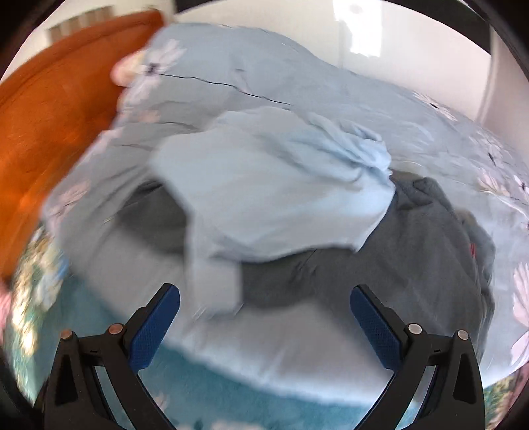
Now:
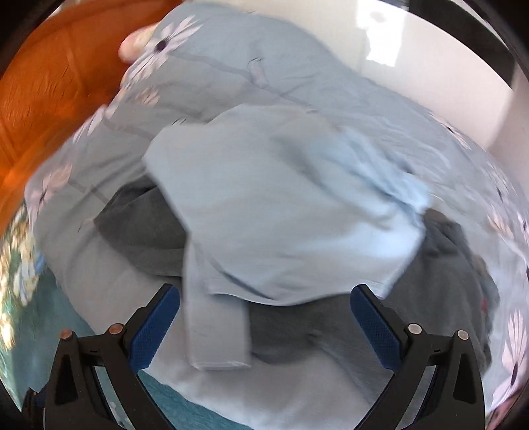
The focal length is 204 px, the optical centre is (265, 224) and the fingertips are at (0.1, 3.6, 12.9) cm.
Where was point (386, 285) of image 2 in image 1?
[362, 238]
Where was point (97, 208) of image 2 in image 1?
[113, 210]
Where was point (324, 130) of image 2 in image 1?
[296, 121]
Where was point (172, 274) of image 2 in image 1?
[179, 247]
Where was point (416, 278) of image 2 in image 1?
[392, 229]
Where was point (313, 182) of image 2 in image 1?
[289, 163]
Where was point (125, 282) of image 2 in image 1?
[141, 263]
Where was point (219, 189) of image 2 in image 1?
[212, 177]
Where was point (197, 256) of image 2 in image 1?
[199, 228]
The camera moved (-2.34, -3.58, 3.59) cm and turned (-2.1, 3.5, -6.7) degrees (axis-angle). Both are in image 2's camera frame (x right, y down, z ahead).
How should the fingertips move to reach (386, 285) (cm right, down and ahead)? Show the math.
In image 1: (362, 238)
Lens distortion: too large to triangulate
Estimated depth: about 14.4 cm
Right of the camera: about 10.2 cm
Down from the camera: about 5.2 cm
From the fingertips = (right, down, depth) - fingertips = (10.2, 5.2, 14.4) - (0.1, 3.6, 12.9) = (10.1, 1.6, 1.5) cm
Between the fingers? no
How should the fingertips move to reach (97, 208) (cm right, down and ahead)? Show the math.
In image 1: (113, 210)
Lens distortion: too large to triangulate
Estimated depth: about 18.0 cm
Right of the camera: about -20.1 cm
Down from the camera: about -1.9 cm
From the fingertips = (right, down, depth) - fingertips = (-20.1, -1.9, 18.0) - (0.1, 3.6, 12.9) = (-20.2, -5.5, 5.1) cm
Between the fingers? no
